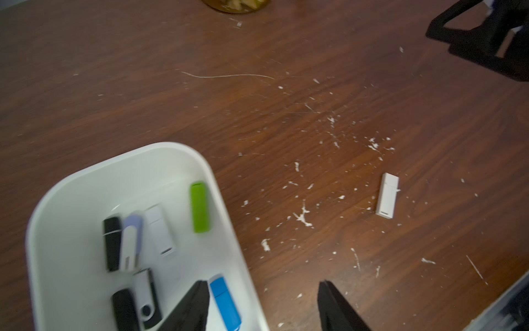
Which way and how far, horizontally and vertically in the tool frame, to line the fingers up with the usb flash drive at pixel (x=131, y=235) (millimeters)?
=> left: 156, down: 68
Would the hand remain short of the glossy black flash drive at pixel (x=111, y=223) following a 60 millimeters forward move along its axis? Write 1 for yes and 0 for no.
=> 1
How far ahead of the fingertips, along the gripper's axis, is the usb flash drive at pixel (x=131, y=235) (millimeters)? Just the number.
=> 102
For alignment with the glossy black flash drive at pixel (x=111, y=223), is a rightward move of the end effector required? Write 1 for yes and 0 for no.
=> 0
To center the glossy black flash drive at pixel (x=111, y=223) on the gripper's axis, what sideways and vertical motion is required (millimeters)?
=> left: 180, down: 57
